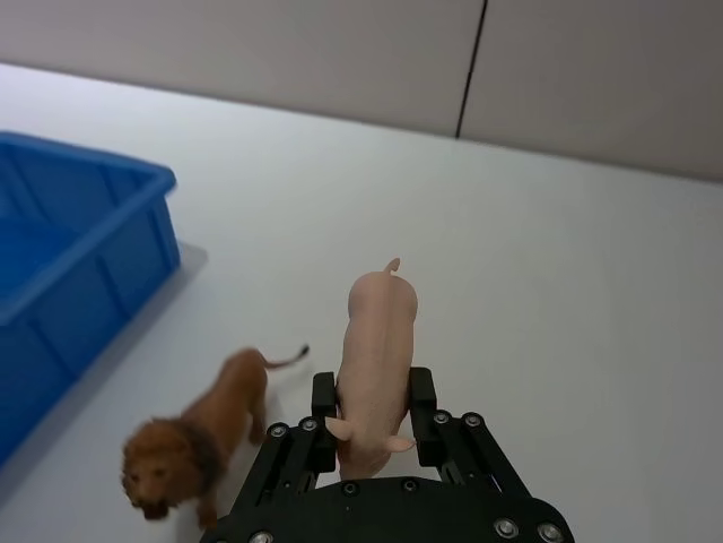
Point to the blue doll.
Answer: This photo doesn't show any blue doll.
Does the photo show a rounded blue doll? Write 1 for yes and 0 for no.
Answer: 0
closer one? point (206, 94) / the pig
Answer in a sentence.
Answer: The pig is closer to the camera.
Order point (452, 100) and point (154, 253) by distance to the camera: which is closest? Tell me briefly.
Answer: Point (154, 253), by the look of it.
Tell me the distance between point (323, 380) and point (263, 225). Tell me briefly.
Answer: approx 21.8cm
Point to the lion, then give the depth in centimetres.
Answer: (203, 436), 16.2cm
